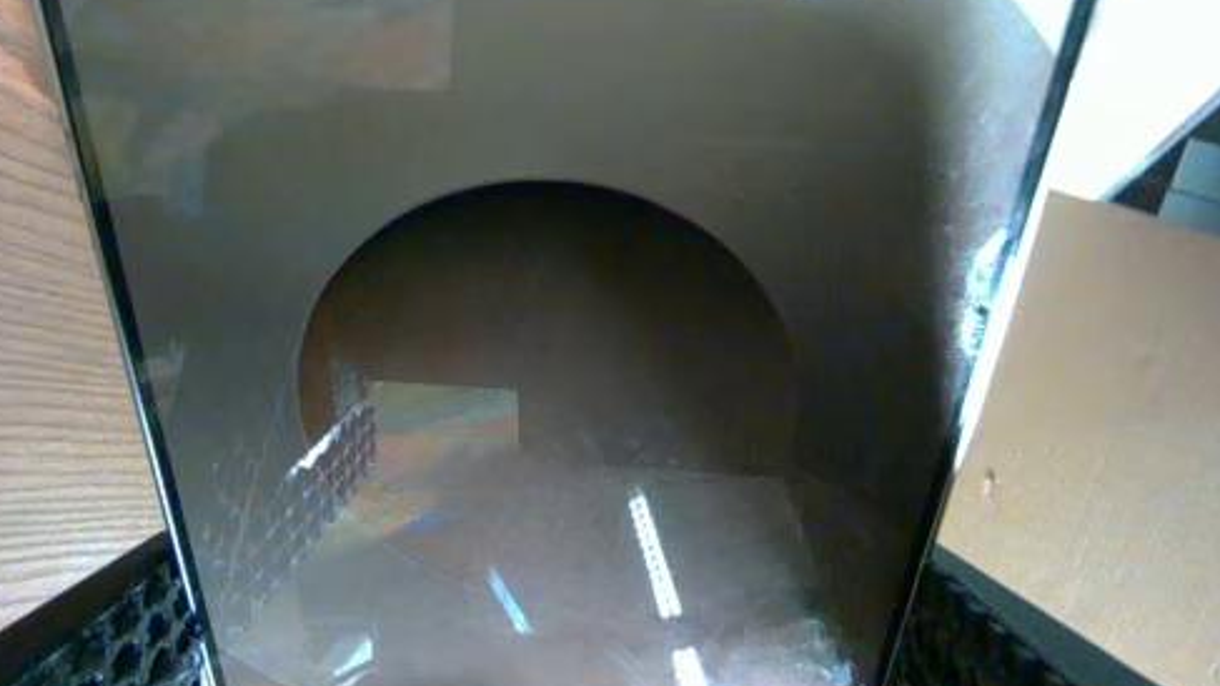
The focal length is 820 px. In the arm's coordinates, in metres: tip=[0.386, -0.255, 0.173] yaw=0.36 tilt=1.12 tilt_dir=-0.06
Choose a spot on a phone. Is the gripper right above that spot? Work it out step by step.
Phone: pixel (562, 118)
Going straight down, the gripper lands at: (542, 581)
Offset right in the picture ≈ 0.015 m
Offset up in the picture ≈ 0.053 m
Picture right, in the arm's axes = (cos(yaw), sin(yaw)) = (cos(0.36), sin(0.36)) = (0.936, 0.352)
Picture up, in the arm's axes = (-sin(yaw), cos(yaw)) = (-0.352, 0.936)
Move = offset right * picture right + offset up * picture up = 0.015 * (0.936, 0.352) + 0.053 * (-0.352, 0.936) = (-0.005, 0.055) m
Target = tip + move = (0.386, -0.255) + (-0.005, 0.055) = (0.381, -0.200) m
Length of the move = sqrt((-0.005)^2 + 0.055^2) = 0.055 m
Lined up (within 0.02 m)? 0.055 >= 0.02, so no
